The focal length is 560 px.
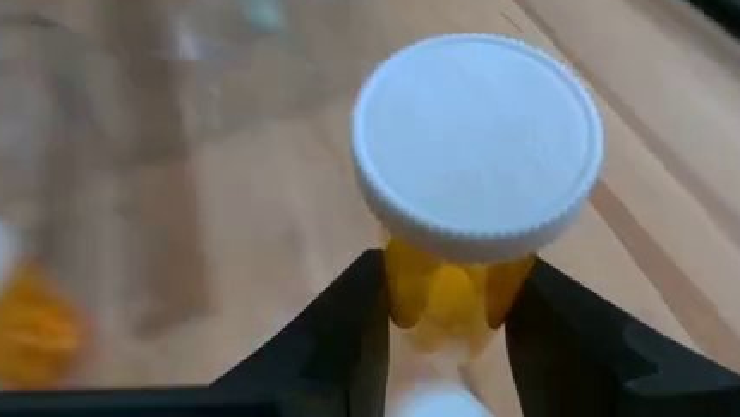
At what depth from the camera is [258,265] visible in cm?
26.3

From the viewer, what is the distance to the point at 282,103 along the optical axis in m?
0.331

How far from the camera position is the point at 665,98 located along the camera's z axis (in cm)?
29.3

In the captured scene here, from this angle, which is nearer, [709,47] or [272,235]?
[272,235]

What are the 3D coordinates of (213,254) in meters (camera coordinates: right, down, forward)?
(-0.074, 0.022, 0.271)

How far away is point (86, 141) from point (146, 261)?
10.7 cm

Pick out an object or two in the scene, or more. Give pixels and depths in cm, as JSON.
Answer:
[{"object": "amber medicine bottle", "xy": [452, 285], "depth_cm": 8.1}, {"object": "white cap", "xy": [478, 141], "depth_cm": 6.3}]

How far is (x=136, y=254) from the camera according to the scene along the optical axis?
27.7 cm

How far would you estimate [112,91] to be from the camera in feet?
1.181

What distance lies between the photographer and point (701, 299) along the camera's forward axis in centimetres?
22.2

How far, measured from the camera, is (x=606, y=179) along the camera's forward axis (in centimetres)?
26.5

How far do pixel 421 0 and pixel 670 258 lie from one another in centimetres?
24.0

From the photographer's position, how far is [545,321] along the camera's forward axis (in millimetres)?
79

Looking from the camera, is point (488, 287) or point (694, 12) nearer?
point (488, 287)

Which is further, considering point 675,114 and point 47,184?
point 47,184

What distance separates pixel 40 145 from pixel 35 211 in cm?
5.5

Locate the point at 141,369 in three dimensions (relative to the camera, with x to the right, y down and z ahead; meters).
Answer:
(-0.094, 0.067, 0.239)

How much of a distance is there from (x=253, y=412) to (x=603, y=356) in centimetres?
4.4
